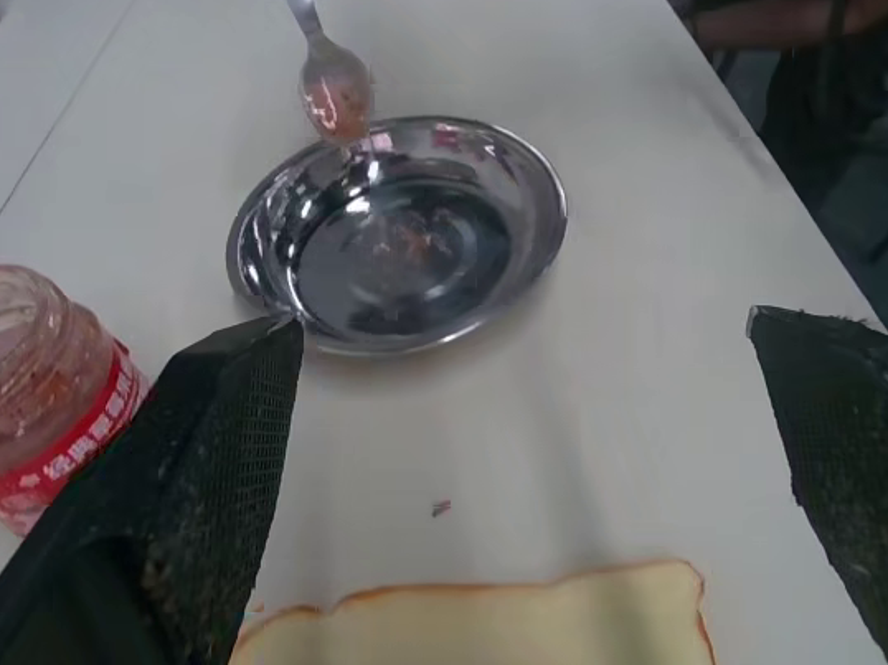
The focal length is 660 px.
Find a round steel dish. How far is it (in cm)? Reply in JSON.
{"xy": [400, 240], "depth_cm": 28.9}
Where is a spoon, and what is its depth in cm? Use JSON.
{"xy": [334, 78], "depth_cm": 24.4}
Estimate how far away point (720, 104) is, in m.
0.338
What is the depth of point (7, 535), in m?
0.214
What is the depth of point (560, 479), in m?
0.208
